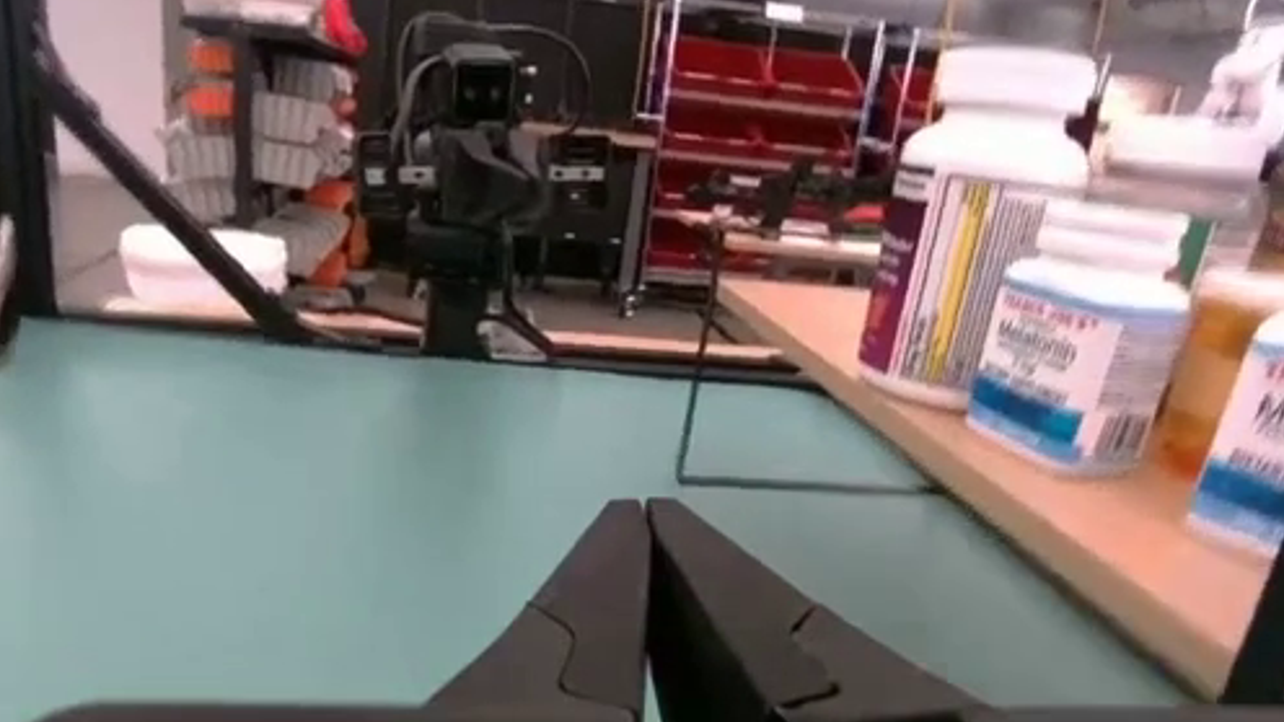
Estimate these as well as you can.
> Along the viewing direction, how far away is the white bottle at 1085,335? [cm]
25.2 cm.
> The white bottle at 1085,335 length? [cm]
8.2 cm.
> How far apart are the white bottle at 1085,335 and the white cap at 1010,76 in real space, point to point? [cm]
9.9 cm.
